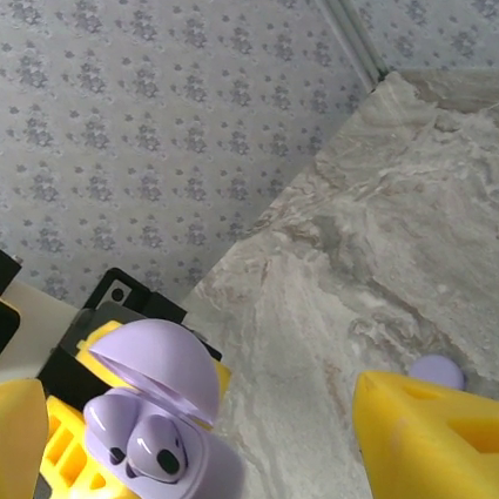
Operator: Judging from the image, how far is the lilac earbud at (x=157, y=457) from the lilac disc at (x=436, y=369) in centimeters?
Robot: ~42.0cm.
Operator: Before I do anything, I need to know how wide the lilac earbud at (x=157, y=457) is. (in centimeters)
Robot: ~1.2cm.
